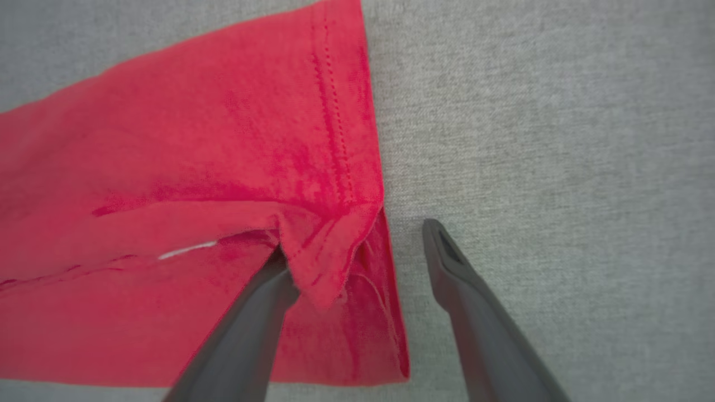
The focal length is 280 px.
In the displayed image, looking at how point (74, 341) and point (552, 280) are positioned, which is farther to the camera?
point (74, 341)

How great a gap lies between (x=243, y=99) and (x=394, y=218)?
0.237 ft

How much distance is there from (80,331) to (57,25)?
0.503 ft

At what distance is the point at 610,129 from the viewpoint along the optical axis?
0.090m

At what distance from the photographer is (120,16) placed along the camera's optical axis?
0.397 feet

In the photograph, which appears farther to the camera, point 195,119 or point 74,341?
point 74,341

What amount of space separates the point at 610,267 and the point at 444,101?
0.082 m

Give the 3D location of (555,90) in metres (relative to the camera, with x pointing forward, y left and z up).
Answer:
(0.092, -0.069, 0.037)

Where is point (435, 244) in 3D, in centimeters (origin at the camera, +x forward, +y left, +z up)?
(8.8, -2.6, -1.4)

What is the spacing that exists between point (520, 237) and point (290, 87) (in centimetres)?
9.9

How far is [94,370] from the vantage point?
13.1 cm

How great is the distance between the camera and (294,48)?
9.7cm

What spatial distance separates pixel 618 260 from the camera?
0.092 metres

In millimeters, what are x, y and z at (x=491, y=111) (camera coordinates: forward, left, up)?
(96, -48, 31)

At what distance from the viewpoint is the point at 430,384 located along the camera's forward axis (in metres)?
0.108

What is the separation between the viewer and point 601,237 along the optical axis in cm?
9.2

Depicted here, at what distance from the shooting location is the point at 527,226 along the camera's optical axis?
9.6 cm

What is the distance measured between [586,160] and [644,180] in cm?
2.0

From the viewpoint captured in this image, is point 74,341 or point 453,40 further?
point 74,341

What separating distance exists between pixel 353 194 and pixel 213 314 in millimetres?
80

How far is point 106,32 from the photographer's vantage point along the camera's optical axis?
12.2cm
